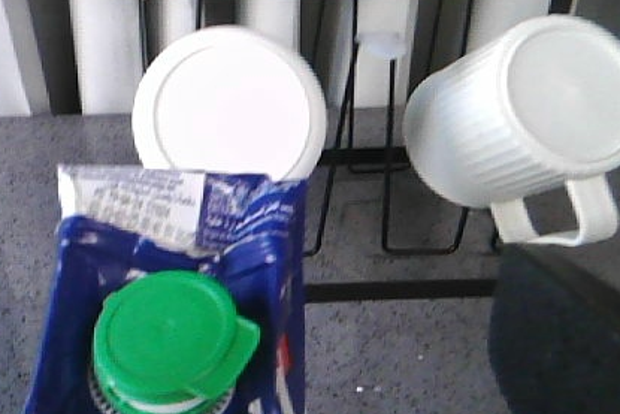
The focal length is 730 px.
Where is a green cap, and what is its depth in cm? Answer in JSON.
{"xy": [175, 345], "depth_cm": 14.9}
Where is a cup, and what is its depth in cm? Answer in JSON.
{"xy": [541, 111], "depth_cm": 32.2}
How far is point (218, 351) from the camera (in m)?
0.15
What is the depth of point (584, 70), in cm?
32.9
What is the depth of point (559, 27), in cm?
33.0
